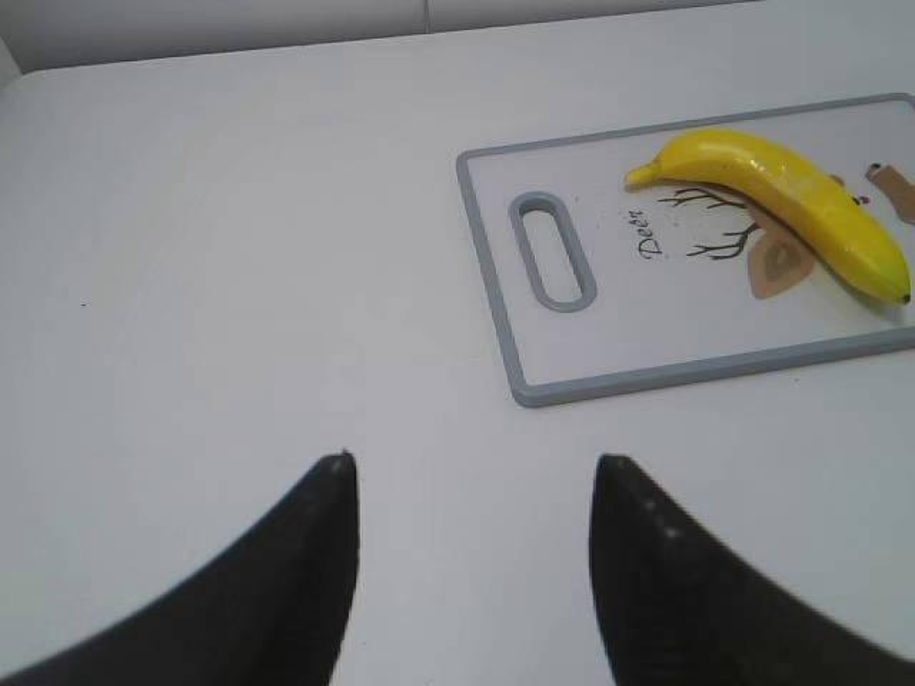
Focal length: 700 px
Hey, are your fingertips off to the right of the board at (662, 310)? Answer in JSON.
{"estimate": false}
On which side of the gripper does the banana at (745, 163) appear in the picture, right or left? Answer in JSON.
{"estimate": "right"}
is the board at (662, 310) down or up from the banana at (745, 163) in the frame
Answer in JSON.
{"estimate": "down"}
